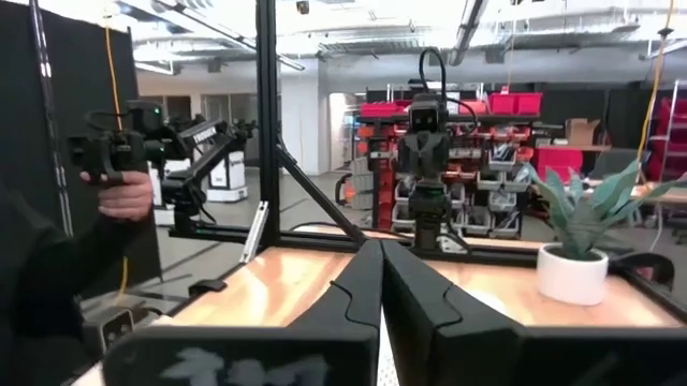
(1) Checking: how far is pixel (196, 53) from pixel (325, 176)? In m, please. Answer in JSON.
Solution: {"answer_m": 2.76}
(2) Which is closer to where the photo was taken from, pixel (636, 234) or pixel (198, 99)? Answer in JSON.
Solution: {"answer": "pixel (636, 234)"}
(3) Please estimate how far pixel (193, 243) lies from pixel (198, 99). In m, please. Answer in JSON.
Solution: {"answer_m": 2.72}
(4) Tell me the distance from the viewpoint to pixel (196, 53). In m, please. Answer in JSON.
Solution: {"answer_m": 5.33}
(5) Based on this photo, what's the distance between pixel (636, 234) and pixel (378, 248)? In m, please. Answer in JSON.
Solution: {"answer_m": 4.96}
